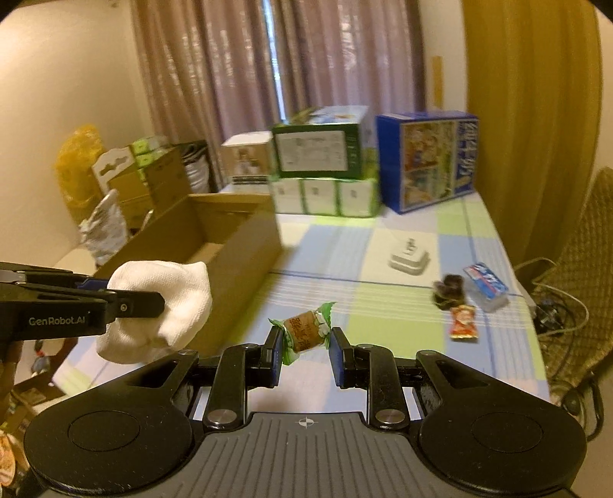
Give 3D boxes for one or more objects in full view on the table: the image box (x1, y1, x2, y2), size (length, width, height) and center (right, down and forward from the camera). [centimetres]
red candy packet: [449, 305, 478, 339], [6.6, 4.3, 1.6], [23.8, 10.9, 37.8] cm
dark brown object: [433, 274, 465, 310], [5.0, 4.9, 3.1], [22.9, 6.8, 42.3] cm

